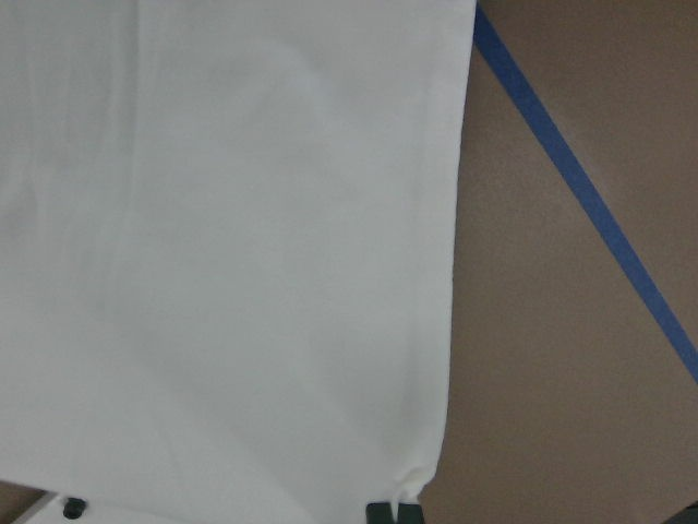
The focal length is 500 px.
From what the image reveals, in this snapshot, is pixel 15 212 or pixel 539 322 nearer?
pixel 15 212

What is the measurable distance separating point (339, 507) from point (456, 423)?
0.094 meters

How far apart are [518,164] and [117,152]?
180 mm

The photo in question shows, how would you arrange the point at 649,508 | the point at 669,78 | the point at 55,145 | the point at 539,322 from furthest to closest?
the point at 649,508 > the point at 539,322 > the point at 669,78 > the point at 55,145

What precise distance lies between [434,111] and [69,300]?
0.186 meters

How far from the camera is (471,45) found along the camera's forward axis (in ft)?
0.703

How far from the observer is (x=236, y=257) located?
9.05 inches

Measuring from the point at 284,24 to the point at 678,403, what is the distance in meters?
0.314

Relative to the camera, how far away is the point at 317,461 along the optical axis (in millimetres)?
238

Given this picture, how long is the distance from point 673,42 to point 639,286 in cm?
12.3

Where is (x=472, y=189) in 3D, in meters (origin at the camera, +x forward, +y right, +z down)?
(0.241, 0.059, -0.034)

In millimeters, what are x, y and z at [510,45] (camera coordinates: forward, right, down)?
(218, 70, -93)

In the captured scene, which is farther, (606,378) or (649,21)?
(606,378)

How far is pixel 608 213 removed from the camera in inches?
10.03

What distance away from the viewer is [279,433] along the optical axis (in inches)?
9.56

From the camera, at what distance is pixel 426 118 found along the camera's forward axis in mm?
221

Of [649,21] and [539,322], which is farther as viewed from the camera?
[539,322]

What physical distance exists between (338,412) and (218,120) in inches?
5.55

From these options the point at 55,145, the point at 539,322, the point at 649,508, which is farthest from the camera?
the point at 649,508

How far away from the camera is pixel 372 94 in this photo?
0.215 meters

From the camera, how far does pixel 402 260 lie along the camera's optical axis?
233 mm

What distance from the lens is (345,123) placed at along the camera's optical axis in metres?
0.216

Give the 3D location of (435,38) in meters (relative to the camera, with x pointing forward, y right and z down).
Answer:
(0.212, 0.036, -0.093)
